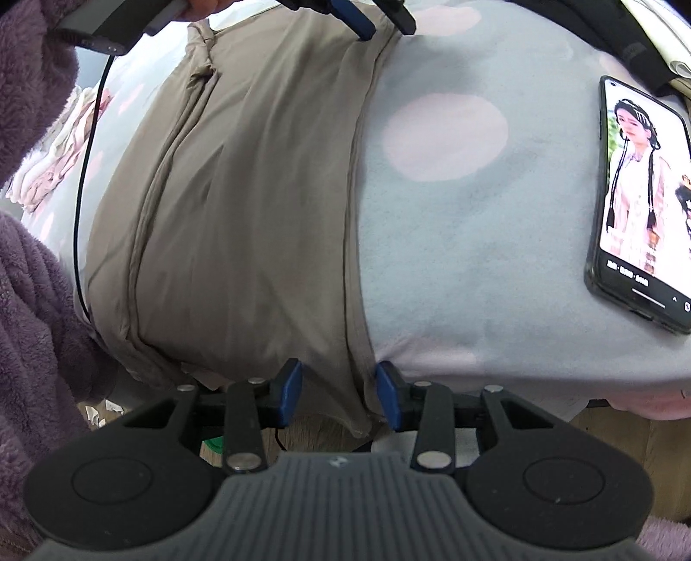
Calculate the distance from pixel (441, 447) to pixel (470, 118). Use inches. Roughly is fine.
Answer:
7 in
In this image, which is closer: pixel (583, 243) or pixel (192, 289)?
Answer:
Pixel (583, 243)
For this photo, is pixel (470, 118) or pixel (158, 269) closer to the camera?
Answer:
Pixel (470, 118)
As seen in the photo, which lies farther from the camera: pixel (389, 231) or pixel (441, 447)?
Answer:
Pixel (389, 231)
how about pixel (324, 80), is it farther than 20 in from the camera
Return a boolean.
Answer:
False
